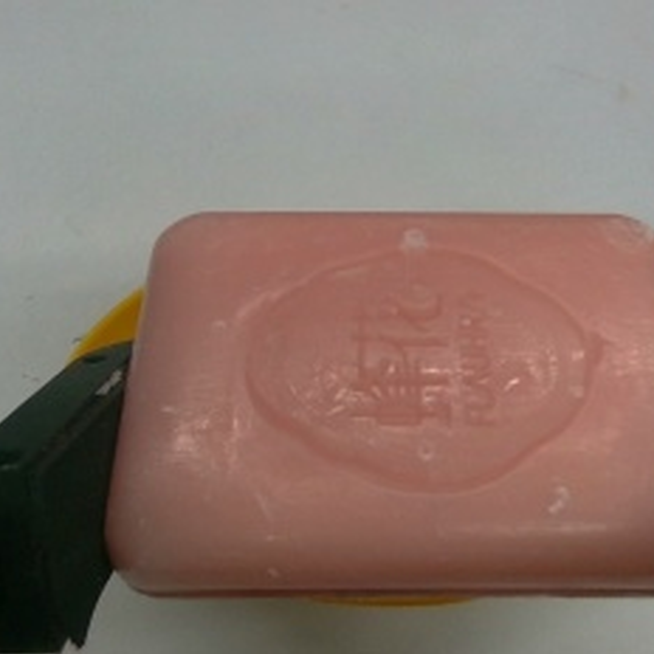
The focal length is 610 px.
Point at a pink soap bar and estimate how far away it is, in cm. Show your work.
Pixel: (418, 427)
Edge pixels: (421, 215), (421, 593)
Apparent size = 593 - 215 = 378 px
Physical size: about 4.9 cm
Distance = focal length * physical size / apparent size = 610 * 4.9 / 378 = 7.9 cm
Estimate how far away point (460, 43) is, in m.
0.233
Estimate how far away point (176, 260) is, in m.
0.083
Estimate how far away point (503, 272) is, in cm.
8.2
